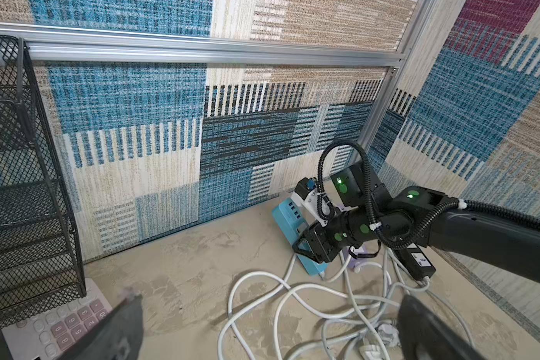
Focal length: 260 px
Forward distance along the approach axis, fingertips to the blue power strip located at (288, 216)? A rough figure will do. 37 cm.
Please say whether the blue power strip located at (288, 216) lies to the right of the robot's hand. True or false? True.
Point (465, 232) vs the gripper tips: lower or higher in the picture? Higher.
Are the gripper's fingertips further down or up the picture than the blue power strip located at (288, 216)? Down.
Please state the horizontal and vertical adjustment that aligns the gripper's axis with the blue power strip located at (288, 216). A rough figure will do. Right: 3 cm and down: 25 cm.
